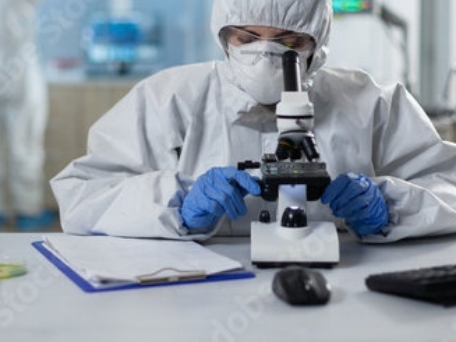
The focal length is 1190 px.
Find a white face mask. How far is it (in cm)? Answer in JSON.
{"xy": [261, 69], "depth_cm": 179.6}
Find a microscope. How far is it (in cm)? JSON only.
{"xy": [292, 184], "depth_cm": 160.3}
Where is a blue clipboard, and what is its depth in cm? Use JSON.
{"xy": [130, 285], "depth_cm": 151.1}
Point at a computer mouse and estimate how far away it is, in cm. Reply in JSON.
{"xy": [301, 286], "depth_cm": 143.5}
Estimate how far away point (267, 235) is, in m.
1.618
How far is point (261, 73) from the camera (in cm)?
179.8
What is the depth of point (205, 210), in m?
1.702
